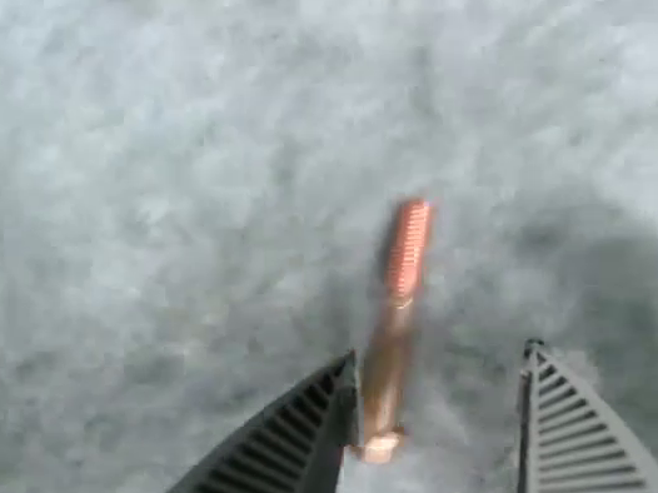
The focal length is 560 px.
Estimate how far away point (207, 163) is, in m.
0.171
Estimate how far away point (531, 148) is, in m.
0.169
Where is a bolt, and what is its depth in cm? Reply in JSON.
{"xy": [394, 323], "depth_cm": 17.3}
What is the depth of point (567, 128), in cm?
16.9
